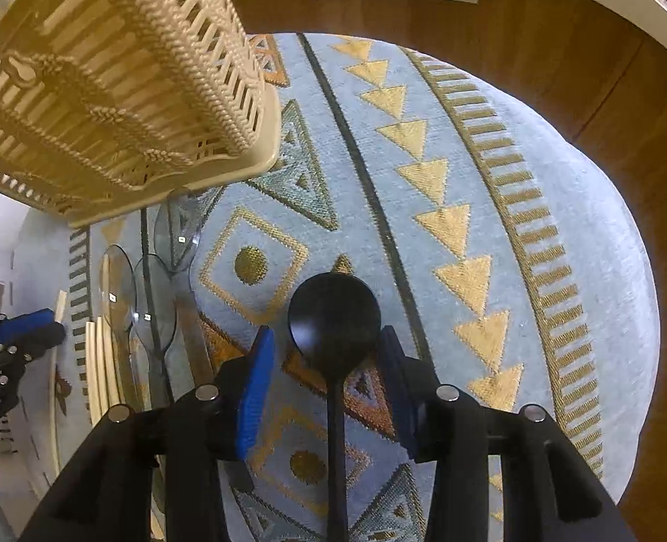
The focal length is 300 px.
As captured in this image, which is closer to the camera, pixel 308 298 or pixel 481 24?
pixel 308 298

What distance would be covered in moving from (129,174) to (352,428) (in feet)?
0.569

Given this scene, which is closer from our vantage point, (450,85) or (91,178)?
(91,178)

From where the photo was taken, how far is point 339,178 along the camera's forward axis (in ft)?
0.479

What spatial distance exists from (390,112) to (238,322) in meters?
0.137

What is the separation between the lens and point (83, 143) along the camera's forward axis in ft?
0.311

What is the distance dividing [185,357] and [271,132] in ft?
0.431

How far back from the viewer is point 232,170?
0.155 metres

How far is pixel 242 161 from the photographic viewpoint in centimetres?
15.3

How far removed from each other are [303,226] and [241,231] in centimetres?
3.2

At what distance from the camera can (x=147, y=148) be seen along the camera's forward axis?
0.118m

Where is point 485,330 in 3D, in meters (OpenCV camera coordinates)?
(0.069, 0.028, 0.124)

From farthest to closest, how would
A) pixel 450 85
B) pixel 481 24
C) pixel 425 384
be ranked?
1. pixel 481 24
2. pixel 450 85
3. pixel 425 384

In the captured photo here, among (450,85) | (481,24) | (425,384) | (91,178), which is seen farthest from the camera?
(481,24)

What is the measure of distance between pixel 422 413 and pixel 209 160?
0.152 meters

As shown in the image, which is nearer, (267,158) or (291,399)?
(291,399)

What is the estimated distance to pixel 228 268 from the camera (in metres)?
0.145

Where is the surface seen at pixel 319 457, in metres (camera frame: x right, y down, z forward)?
(-0.006, 0.087, 0.122)

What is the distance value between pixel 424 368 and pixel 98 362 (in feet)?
0.621

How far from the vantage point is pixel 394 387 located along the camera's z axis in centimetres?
8.8

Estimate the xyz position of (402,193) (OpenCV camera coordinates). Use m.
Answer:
(0.033, -0.037, 0.140)

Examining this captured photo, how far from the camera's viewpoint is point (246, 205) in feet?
0.493

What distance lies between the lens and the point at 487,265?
0.422 feet
